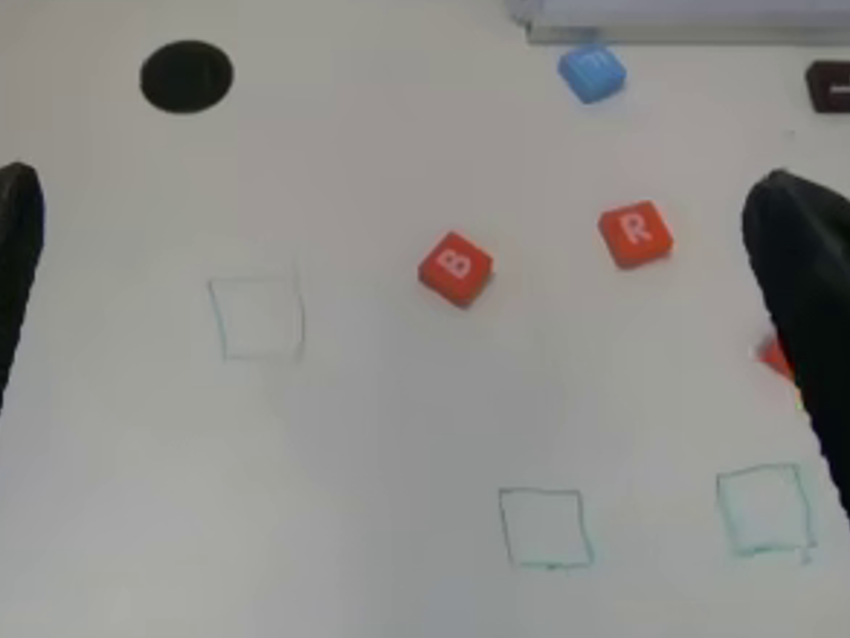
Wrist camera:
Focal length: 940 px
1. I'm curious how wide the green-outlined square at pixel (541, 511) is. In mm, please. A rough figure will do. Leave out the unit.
40
